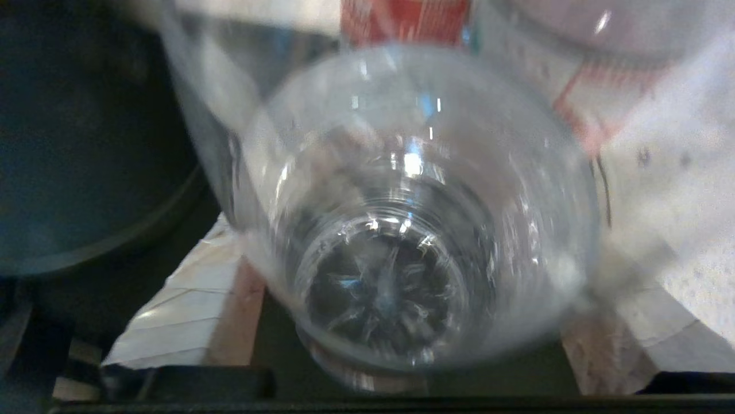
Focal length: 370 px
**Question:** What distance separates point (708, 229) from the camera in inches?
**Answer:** ~7.7 inches

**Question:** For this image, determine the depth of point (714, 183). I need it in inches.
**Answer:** ~8.3 inches

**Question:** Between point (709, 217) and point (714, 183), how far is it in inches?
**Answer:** ~1.0 inches

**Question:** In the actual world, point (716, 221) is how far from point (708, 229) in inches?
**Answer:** ~0.3 inches

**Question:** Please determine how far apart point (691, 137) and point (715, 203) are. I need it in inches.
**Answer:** ~1.6 inches

